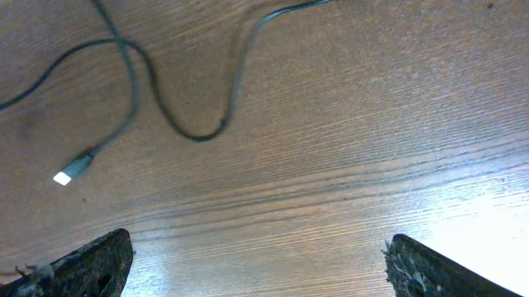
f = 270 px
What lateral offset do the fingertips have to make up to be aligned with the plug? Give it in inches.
left 7.4 inches

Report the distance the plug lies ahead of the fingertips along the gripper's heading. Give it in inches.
6.6 inches

